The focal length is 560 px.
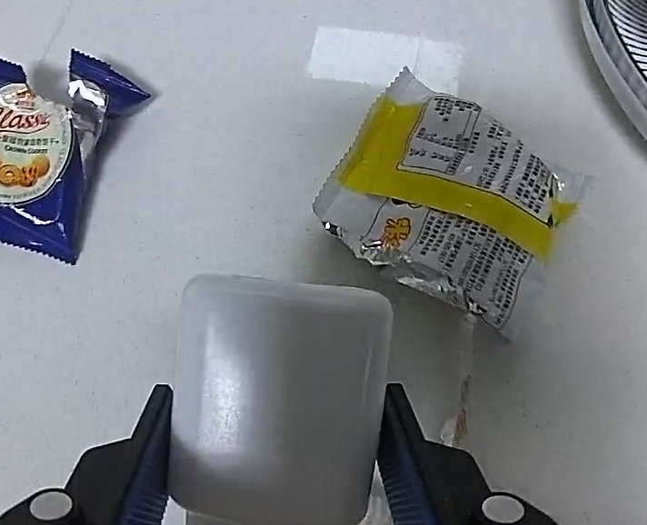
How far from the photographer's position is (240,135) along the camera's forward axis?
0.235 metres

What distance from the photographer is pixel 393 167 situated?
21.0 centimetres

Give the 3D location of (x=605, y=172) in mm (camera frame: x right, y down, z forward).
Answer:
(125, -39, 223)

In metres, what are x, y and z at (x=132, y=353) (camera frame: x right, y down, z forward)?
(-0.075, 0.036, 0.209)

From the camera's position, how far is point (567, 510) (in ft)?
0.601

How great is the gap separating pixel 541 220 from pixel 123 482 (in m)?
0.162

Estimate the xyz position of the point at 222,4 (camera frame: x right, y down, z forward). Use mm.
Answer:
(-49, -130, 259)

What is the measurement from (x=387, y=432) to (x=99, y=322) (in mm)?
151

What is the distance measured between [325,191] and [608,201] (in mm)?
122

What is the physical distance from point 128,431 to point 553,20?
27.3 centimetres

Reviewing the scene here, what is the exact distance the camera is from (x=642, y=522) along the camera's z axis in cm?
17.9

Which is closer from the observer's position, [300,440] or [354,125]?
[300,440]

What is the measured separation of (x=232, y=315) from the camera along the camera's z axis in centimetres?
9.6

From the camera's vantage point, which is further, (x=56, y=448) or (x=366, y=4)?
(x=366, y=4)

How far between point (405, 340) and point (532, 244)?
5.8 cm

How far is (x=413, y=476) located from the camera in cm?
8.6

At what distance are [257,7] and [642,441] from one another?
0.859 ft

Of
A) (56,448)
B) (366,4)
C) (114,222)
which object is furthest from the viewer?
(366,4)

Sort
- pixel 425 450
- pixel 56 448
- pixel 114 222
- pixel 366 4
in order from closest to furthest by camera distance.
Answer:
pixel 425 450 < pixel 56 448 < pixel 114 222 < pixel 366 4

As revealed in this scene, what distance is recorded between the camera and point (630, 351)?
0.200 meters

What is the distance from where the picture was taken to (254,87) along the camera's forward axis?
242mm

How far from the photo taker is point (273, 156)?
231mm

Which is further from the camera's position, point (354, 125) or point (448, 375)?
point (354, 125)
